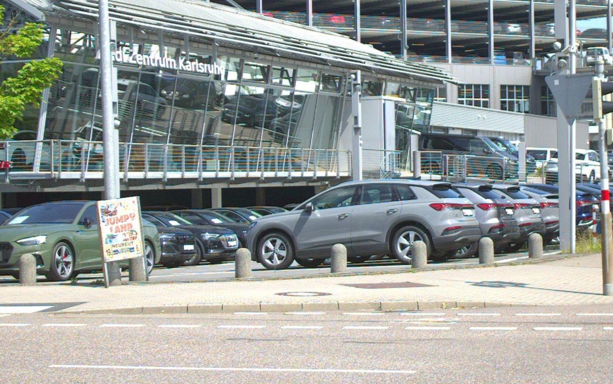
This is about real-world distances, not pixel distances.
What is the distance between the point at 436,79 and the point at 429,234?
46.4 meters

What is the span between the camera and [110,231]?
2189 centimetres

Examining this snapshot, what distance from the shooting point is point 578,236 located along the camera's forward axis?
31.7 meters

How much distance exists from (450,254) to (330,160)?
30.5 m

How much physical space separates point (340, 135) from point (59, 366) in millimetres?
52164

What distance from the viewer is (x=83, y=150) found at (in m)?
42.9

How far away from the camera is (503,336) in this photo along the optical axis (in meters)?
15.5

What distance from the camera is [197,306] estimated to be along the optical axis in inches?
762

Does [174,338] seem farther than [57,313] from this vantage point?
No

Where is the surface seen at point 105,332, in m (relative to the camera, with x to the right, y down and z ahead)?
(-2.23, 1.55, 16.70)

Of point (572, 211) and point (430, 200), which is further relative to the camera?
point (572, 211)

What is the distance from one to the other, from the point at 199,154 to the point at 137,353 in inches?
1372

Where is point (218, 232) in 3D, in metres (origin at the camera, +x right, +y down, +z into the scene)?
(-2.45, 1.12, 41.74)

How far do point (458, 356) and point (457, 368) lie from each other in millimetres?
977

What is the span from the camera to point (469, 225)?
27.5m

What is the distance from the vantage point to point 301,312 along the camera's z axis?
19.0m

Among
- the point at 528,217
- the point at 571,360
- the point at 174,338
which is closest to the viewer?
the point at 571,360

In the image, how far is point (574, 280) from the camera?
76.3ft

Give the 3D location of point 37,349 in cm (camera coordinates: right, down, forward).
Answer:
(-267, 155, 1490)

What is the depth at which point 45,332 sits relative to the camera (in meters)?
16.7

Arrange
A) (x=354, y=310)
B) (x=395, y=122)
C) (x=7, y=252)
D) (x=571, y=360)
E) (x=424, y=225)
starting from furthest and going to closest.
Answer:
1. (x=395, y=122)
2. (x=424, y=225)
3. (x=7, y=252)
4. (x=354, y=310)
5. (x=571, y=360)

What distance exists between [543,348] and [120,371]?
4.14 metres
